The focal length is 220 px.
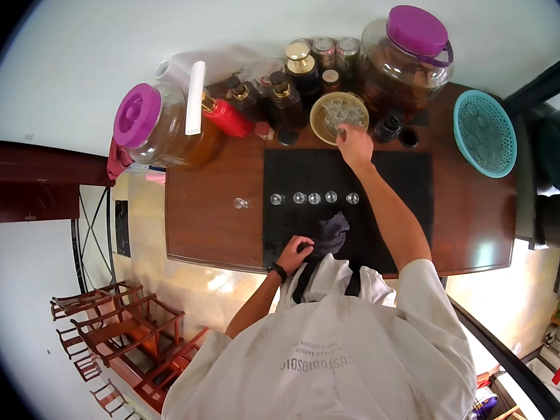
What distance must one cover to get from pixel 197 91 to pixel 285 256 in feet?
1.56

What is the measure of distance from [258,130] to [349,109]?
27.0 centimetres

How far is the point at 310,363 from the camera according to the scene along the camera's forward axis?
0.714 ft

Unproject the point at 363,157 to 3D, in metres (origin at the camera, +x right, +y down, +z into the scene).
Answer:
(0.178, -0.115, 0.432)

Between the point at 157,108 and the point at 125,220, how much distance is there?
200.3cm

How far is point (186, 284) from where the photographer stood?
1.65m

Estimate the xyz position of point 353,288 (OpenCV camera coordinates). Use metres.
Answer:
(0.148, 0.164, 0.407)

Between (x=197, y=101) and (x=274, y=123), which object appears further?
(x=274, y=123)

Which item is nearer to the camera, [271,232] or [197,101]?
[197,101]

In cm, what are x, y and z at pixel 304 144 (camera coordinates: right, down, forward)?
(7.2, -20.0, 63.9)

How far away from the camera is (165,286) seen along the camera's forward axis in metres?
1.67

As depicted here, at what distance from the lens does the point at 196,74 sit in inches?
16.64

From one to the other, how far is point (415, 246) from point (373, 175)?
0.578 ft

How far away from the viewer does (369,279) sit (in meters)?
0.46

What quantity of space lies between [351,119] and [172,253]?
0.79 metres

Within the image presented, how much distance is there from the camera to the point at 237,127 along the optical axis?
609 mm

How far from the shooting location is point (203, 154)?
63.7 cm

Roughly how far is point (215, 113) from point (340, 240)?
0.49 meters

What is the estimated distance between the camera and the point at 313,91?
0.57 metres

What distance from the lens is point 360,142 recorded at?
0.44 m
